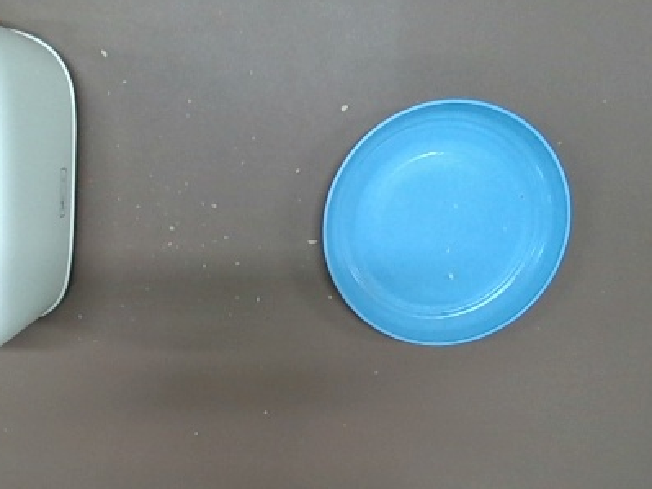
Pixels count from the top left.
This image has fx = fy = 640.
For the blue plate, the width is 19.7cm.
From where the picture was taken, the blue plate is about 51.9cm away.
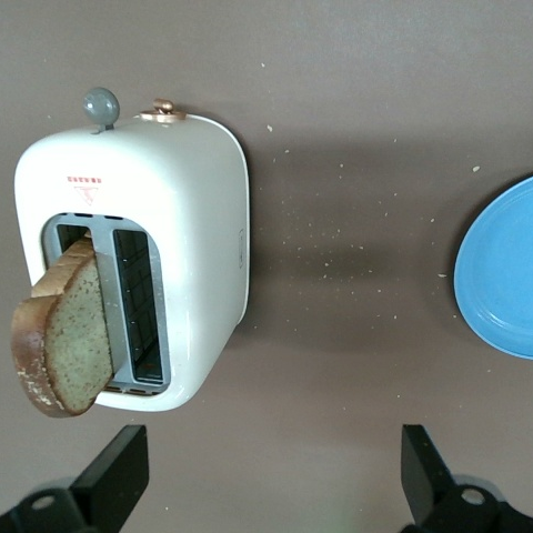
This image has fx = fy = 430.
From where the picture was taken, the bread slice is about 26.6cm away.
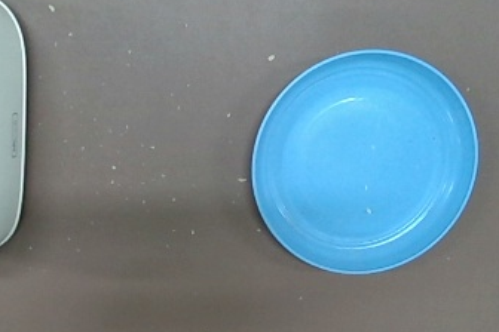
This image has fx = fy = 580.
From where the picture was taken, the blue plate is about 52.1cm away.
